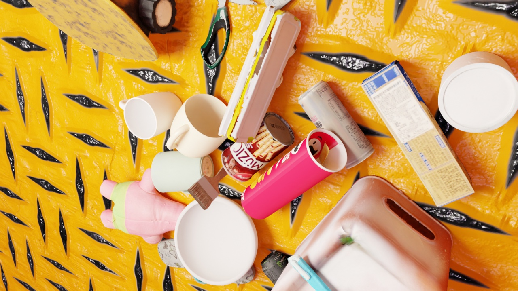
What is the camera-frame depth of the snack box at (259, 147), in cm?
65.1
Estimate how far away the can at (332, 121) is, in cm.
57.9
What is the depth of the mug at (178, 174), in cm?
75.3
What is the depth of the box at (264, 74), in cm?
56.5
